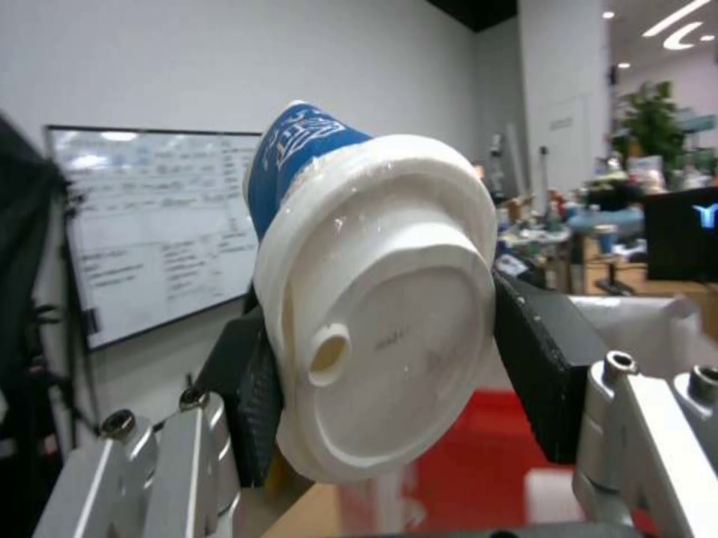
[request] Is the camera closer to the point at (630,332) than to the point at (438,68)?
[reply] yep
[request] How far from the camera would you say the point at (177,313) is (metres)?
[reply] By my estimate, the point at (177,313) is 2.29 meters from the camera.
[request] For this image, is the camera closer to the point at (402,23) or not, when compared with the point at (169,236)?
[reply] nope
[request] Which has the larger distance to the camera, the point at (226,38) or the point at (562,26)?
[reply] In this photo, of the point at (226,38) and the point at (562,26), the more distant one is the point at (562,26).
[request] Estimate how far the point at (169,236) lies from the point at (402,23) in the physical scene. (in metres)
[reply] Taking depth into account, the point at (402,23) and the point at (169,236) are 3.50 meters apart.
